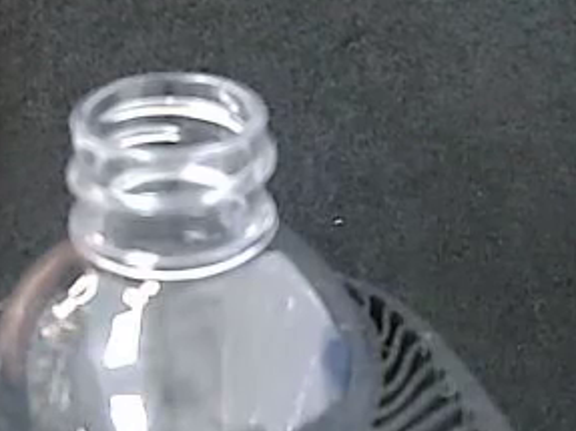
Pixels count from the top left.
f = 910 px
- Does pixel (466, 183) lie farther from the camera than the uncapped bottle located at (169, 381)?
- yep
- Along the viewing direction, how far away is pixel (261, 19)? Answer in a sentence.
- From the viewpoint of this photo, pixel (261, 19) is 8.8 inches away.
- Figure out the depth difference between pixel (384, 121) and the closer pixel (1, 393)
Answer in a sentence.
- Taking pixel (1, 393) as the reference, pixel (384, 121) is farther away by 4.3 inches.
